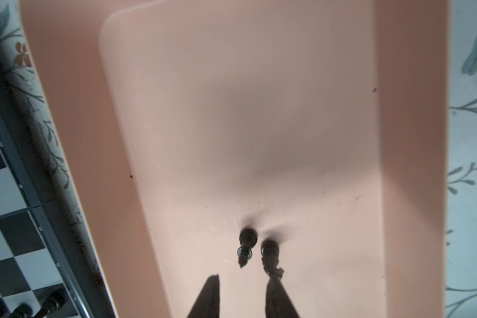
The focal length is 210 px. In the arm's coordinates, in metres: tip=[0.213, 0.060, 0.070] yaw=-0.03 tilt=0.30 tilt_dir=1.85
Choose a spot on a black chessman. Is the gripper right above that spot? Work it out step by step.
Black chessman: at (53, 302)
Going straight down, the gripper lands at: (248, 228)
Gap right in the picture ≈ -0.139 m
Gap up in the picture ≈ -0.052 m
Picture right, in the arm's axes = (cos(yaw), sin(yaw)) = (cos(-0.03), sin(-0.03)) = (1.000, -0.030)
Picture up, in the arm's axes = (-sin(yaw), cos(yaw)) = (0.030, 1.000)
Move = gap right * picture right + gap up * picture up = -0.139 * (1.000, -0.030) + (-0.052) * (0.030, 1.000) = (-0.141, -0.048) m
New position = tip + move = (0.213, 0.060) + (-0.141, -0.048) = (0.072, 0.012) m
Length of the move = sqrt((-0.141)^2 + (-0.048)^2) = 0.149 m
Lined up (within 0.02 m)? 0.149 >= 0.02, so no
